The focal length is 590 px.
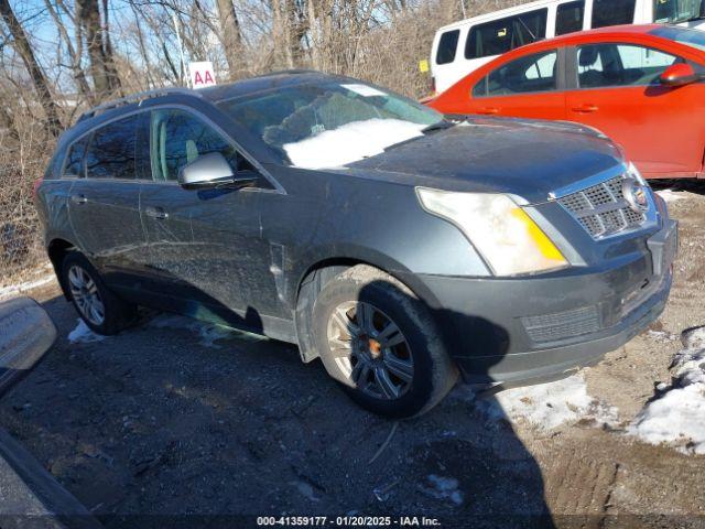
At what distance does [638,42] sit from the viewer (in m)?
5.41

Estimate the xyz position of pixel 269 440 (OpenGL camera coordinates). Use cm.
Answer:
(-43, -90, -301)

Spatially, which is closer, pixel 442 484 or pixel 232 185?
pixel 442 484

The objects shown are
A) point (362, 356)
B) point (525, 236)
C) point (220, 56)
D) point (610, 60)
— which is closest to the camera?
point (525, 236)

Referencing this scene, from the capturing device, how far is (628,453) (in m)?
2.51

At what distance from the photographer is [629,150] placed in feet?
17.9

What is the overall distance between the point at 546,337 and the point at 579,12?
8.09 meters

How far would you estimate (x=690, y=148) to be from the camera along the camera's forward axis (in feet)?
16.6

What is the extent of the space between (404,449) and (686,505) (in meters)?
1.15

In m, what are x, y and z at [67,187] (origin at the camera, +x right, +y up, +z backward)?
(-2.18, 0.59, -4.51)

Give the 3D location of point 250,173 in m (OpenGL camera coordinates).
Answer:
(-0.53, 0.48, -3.09)

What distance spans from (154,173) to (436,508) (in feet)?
8.53

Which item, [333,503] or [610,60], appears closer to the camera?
[333,503]

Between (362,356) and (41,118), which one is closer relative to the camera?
(362,356)

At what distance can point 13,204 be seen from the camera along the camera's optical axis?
7.41 metres

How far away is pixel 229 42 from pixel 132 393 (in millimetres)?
11181

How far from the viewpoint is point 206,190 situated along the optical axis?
3250 millimetres

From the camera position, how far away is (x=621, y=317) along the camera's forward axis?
8.34ft

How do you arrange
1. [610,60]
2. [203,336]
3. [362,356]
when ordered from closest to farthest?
1. [362,356]
2. [203,336]
3. [610,60]

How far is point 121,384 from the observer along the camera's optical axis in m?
3.89

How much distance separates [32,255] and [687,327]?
740cm

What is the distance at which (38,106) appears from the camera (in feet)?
31.3

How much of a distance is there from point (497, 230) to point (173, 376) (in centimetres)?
244
